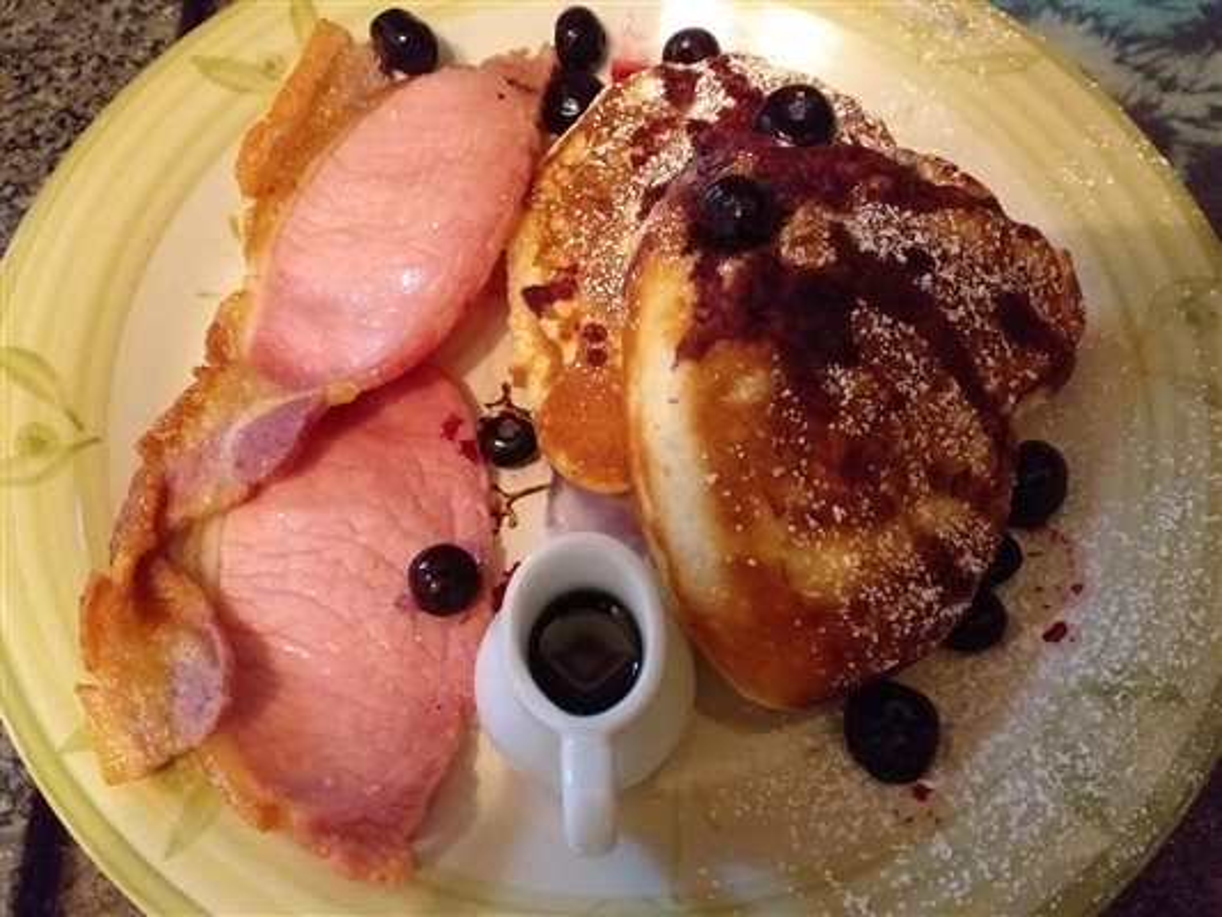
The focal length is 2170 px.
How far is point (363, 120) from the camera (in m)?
0.44
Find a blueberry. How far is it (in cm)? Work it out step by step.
Pixel: (890, 732)
Edge pixels: (865, 686), (918, 778)
Size in the image = sqrt((918 - 865)^2 + (778 - 686)^2) = 106 px
Real size: about 1.8 cm
Distance from the camera = focal length * real size / size in the image = 2170 * 1.8 / 106 = 36.8 cm
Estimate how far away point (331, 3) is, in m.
0.46
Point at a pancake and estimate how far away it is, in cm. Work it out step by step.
Pixel: (835, 409)
Edge pixels: (771, 702), (895, 152)
Size in the image = sqrt((895 - 771)^2 + (702 - 152)^2) = 564 px
Real size: about 9.7 cm
Distance from the camera = focal length * real size / size in the image = 2170 * 9.7 / 564 = 37.3 cm
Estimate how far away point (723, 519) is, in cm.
36.7
